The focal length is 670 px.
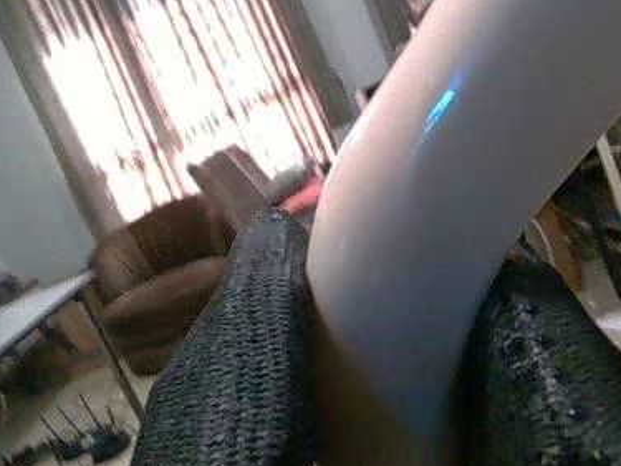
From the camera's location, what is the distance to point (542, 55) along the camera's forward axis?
6.9 cm

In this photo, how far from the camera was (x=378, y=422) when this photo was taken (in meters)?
0.078

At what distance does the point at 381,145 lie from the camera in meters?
0.075

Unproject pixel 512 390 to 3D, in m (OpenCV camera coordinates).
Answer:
(0.020, 0.015, 0.066)

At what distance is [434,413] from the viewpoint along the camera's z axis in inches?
3.08

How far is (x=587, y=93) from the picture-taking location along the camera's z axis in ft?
0.233

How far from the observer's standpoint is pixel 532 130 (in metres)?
0.071

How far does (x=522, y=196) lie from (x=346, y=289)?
22mm

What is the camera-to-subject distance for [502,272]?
0.077 metres

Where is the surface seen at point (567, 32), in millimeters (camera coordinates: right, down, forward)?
(27, -21, 68)

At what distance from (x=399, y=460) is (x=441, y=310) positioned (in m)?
0.020

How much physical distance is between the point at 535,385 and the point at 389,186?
2.5 cm

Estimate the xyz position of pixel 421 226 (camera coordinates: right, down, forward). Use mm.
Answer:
(12, -1, 72)

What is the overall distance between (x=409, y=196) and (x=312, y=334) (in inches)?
0.76

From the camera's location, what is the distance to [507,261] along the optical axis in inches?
3.08

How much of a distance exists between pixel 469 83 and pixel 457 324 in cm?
2.6

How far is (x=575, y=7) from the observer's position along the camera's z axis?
0.067 m
